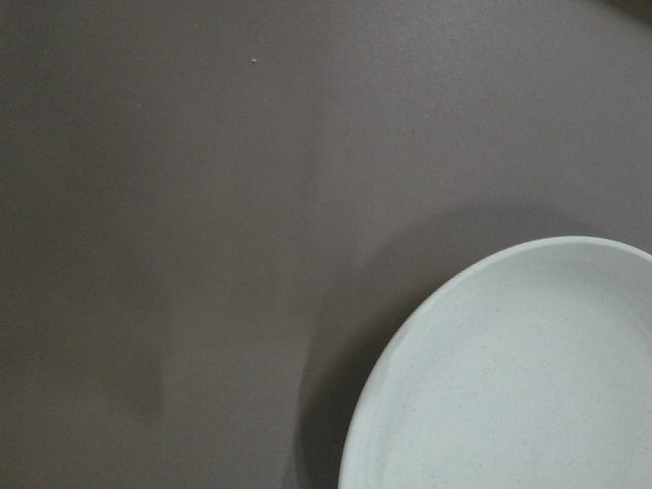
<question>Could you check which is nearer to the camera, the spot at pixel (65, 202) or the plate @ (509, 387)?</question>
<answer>The spot at pixel (65, 202).</answer>
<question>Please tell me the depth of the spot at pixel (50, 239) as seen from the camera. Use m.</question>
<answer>Approx. 0.175m.</answer>
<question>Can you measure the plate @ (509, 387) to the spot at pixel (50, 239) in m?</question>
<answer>Approx. 0.201m.</answer>
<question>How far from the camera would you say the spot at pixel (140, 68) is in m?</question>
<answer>Approx. 0.183m.</answer>
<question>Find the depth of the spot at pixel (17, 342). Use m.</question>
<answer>Approx. 0.173m.</answer>
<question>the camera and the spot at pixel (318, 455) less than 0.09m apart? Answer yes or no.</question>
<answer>No.</answer>
